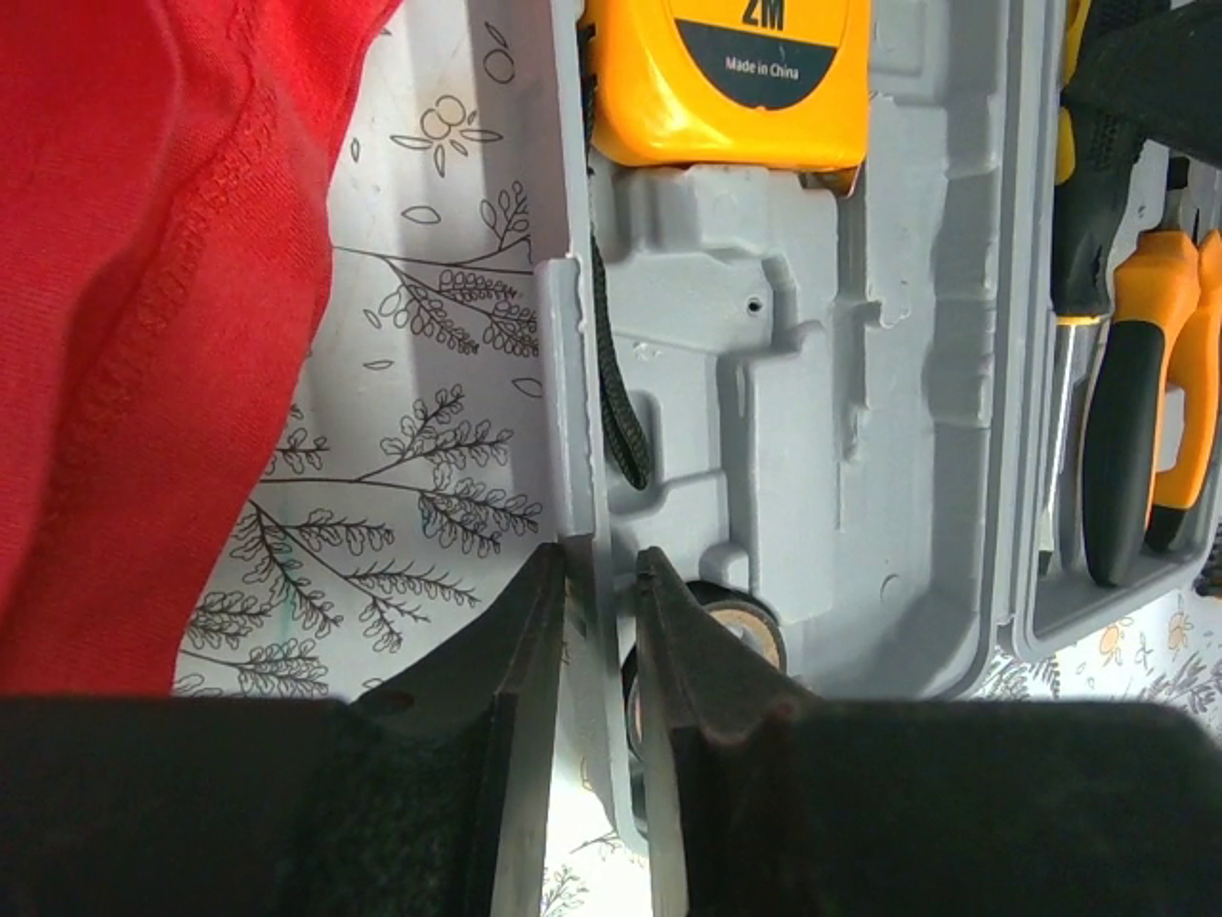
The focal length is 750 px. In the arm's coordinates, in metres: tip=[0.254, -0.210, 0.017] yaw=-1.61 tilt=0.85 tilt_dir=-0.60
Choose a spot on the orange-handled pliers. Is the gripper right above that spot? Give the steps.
Orange-handled pliers: at (1165, 335)
Going straight down, the gripper lands at: (575, 549)
Gap right in the image ≈ 0.169 m
Gap up in the image ≈ 0.045 m
Image right, in the arm's axes = (cos(yaw), sin(yaw)) = (cos(-1.61), sin(-1.61)) = (-0.039, -0.999)
Image up, in the arm's axes = (-sin(yaw), cos(yaw)) = (0.999, -0.039)
Move = gap right × image right + gap up × image up = 0.169 × (-0.039, -0.999) + 0.045 × (0.999, -0.039) = (0.038, -0.171) m
New position = tip + move = (0.254, -0.210) + (0.038, -0.171) = (0.292, -0.381) m
Distance to move = √(0.038² + (-0.171)²) = 0.175 m
Lined up (within 0.02 m)? 0.175 ≥ 0.02, so no
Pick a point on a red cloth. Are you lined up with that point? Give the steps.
Red cloth: at (134, 514)
Going straight down, the gripper lands at: (575, 549)
Gap right in the image ≈ -0.075 m
Gap up in the image ≈ 0.026 m
Image right, in the arm's axes = (cos(yaw), sin(yaw)) = (cos(-1.61), sin(-1.61)) = (-0.039, -0.999)
Image up, in the arm's axes = (-sin(yaw), cos(yaw)) = (0.999, -0.039)
Move = gap right × image right + gap up × image up = -0.075 × (-0.039, -0.999) + 0.026 × (0.999, -0.039) = (0.029, 0.074) m
New position = tip + move = (0.254, -0.210) + (0.029, 0.074) = (0.283, -0.136) m
Distance to move = √(0.029² + 0.074²) = 0.079 m
Lined up (within 0.02 m)? 0.079 ≥ 0.02, so no
